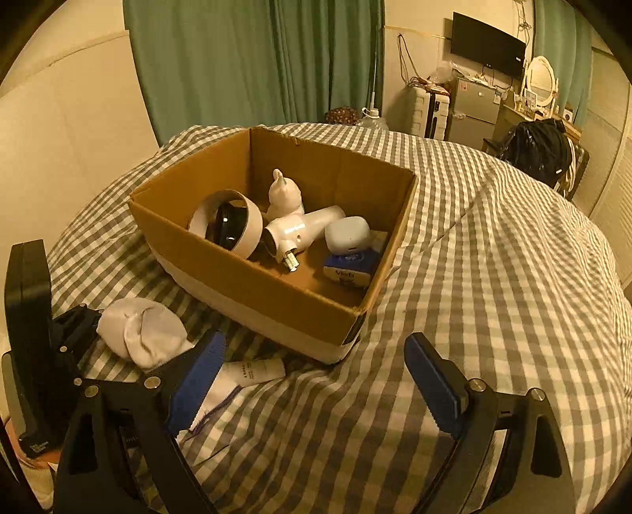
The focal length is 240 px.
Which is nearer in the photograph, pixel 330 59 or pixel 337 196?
pixel 337 196

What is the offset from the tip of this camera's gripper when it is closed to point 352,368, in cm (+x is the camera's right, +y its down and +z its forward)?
(2.4, 3.5, 2.9)

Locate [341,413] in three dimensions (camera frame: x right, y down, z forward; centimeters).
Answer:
(1.4, 8.4, 12.0)

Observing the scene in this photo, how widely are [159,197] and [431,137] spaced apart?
1888 millimetres

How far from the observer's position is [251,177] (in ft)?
1.027

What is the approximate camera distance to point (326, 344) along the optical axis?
0.150 metres

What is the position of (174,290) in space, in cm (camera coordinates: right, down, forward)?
(-14.8, 2.6, 22.2)

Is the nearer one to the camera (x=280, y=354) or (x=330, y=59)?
(x=280, y=354)

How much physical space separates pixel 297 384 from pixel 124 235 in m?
0.254

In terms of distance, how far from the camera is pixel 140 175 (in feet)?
0.911

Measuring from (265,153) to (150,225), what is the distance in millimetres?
178

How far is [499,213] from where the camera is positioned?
0.965 ft

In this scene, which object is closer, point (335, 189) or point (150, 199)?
point (150, 199)

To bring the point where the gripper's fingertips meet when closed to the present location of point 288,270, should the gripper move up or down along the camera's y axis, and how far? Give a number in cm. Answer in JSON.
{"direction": "up", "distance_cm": 3.1}

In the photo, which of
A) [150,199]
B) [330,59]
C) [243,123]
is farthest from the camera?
[330,59]

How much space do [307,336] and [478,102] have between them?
2021mm

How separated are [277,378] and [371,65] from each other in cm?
234.0

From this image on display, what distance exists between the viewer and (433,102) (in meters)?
1.292

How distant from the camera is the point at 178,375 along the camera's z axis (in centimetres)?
6.7

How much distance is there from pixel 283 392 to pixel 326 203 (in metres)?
0.218

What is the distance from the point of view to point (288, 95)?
5.926 feet

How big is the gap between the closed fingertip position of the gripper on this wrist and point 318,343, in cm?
2.7

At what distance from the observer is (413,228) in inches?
11.82

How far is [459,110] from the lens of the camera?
4.224ft

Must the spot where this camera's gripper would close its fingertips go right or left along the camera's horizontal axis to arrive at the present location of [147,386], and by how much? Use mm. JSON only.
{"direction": "left", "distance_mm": 57}

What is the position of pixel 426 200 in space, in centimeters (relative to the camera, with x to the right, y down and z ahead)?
(16.6, -9.8, 33.4)

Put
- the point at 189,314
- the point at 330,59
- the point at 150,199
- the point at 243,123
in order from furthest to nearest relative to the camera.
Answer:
the point at 330,59 > the point at 243,123 > the point at 189,314 > the point at 150,199
